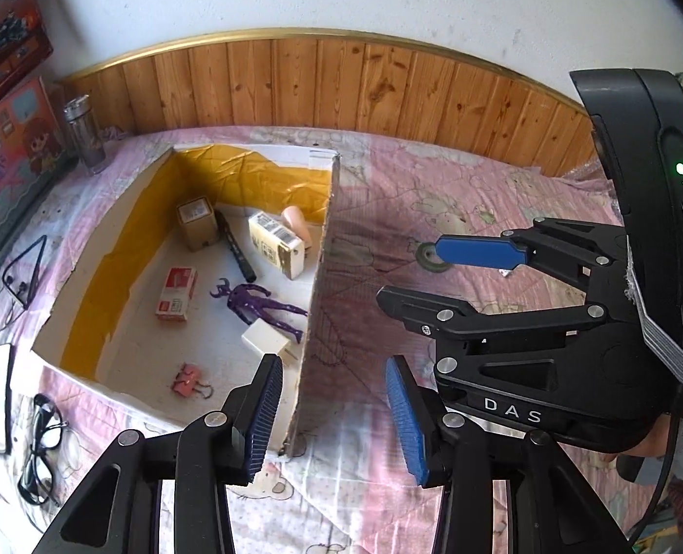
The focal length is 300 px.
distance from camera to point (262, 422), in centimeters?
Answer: roughly 8.1 centimetres
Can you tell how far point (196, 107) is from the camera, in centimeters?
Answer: roughly 47.5 centimetres
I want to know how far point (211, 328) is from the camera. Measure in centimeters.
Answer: roughly 29.0 centimetres
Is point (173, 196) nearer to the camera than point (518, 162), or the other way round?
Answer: point (173, 196)
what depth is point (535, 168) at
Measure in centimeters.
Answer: roughly 56.8 centimetres
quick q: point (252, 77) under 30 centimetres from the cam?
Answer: nope
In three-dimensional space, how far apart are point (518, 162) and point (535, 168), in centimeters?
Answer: roughly 5.7 centimetres
